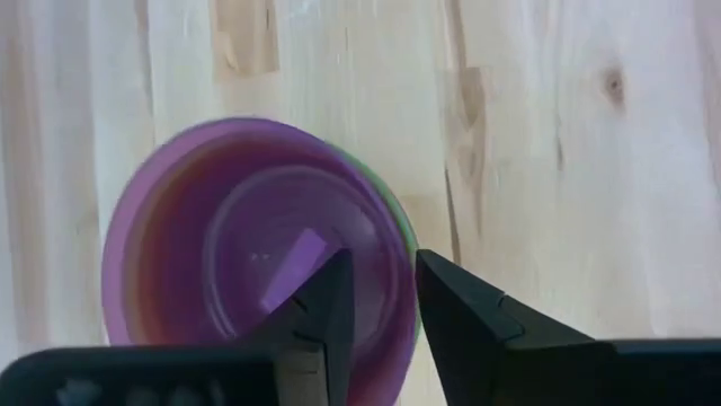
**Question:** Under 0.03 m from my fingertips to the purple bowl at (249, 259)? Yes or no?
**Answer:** No

